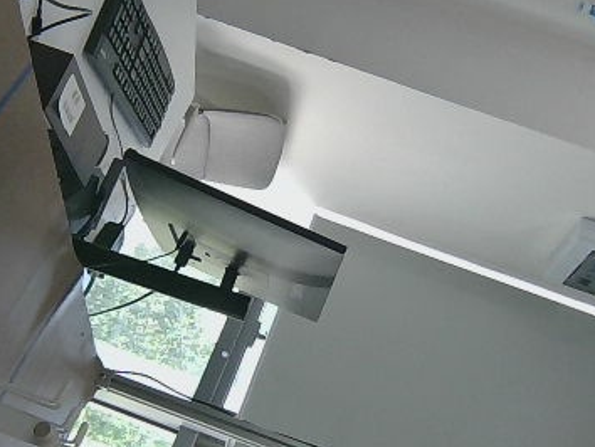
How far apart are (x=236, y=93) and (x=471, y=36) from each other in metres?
0.762

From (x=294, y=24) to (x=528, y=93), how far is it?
28.42 inches

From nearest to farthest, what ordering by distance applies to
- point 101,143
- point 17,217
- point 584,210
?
point 17,217
point 101,143
point 584,210

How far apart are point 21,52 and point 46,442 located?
356 millimetres

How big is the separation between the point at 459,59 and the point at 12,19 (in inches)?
73.11

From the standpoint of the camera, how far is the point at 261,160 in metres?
2.632

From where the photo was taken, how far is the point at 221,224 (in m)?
1.077

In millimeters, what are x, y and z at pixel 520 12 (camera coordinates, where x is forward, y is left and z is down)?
(2381, -663, -627)

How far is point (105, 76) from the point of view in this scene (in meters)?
1.201

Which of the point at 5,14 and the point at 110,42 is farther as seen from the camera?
the point at 110,42

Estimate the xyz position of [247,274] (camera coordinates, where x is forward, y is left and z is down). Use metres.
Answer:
(1.268, 0.081, 0.084)

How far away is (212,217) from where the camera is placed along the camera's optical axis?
3.508ft

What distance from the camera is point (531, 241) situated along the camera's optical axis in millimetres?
2726

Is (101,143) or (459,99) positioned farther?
(459,99)

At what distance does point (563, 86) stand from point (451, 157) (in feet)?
1.279

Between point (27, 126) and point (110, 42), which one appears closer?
point (27, 126)

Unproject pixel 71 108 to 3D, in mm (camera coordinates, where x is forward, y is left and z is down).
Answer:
(973, 280, -143)

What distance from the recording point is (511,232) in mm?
2727

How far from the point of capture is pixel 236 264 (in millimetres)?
1230

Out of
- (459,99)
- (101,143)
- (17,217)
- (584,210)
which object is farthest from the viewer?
(584,210)

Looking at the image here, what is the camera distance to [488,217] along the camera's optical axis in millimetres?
2700

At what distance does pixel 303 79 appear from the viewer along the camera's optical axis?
244.0 cm

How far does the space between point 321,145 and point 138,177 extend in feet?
5.432
